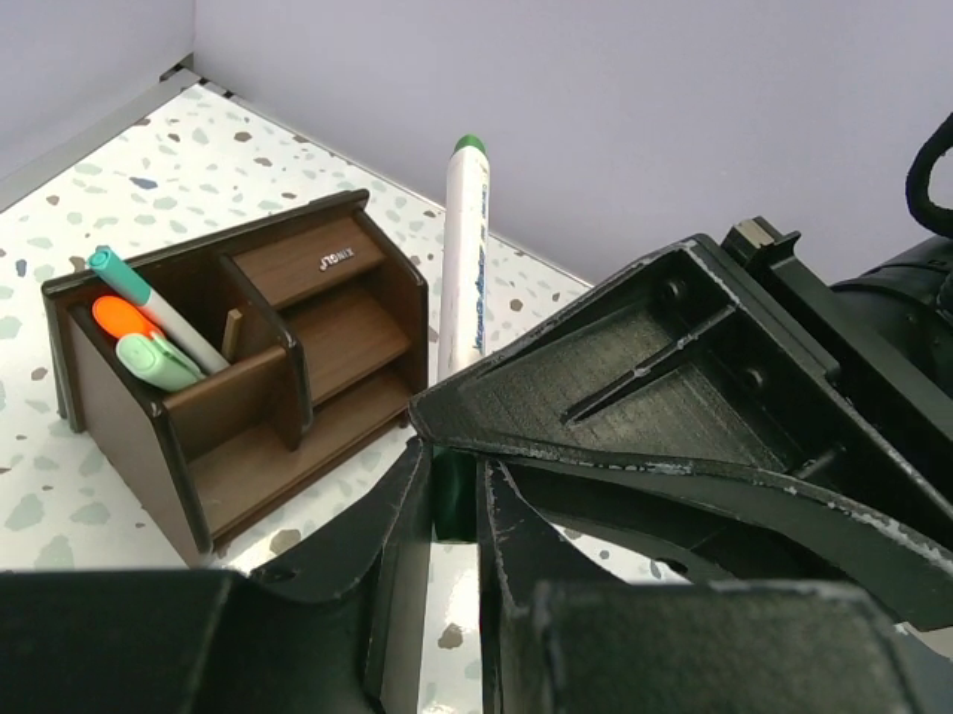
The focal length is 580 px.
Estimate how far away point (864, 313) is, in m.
0.158
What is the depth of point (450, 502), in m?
0.135
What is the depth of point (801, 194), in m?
0.604
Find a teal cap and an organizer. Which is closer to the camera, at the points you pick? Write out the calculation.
Teal cap: pixel (104, 261), depth ≈ 26.3 cm
Organizer: pixel (329, 363), depth ≈ 37.2 cm
Comparison: 26.3 < 37.2
Closer to the camera: teal cap
